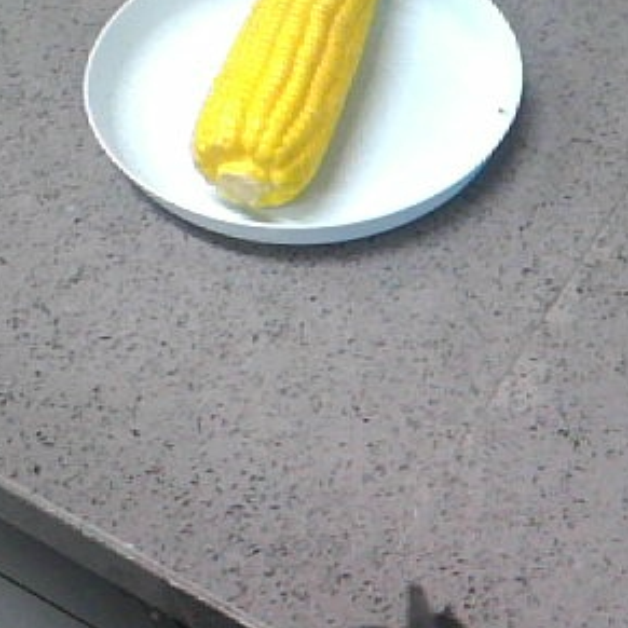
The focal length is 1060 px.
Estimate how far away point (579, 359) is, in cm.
39.3
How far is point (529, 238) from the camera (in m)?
0.42
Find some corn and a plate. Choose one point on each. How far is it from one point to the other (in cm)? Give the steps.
Corn: pixel (272, 111), depth: about 40.7 cm
Plate: pixel (439, 78), depth: about 47.6 cm
Gap across the image: about 7.5 cm
Depth gap = 47.6 - 40.7 = 6.9 cm
Distance = sqrt(gap across the image^2 + depth gap^2) = sqrt(7.5^2 + 6.9^2) = 10.2 cm
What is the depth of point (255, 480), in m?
0.36
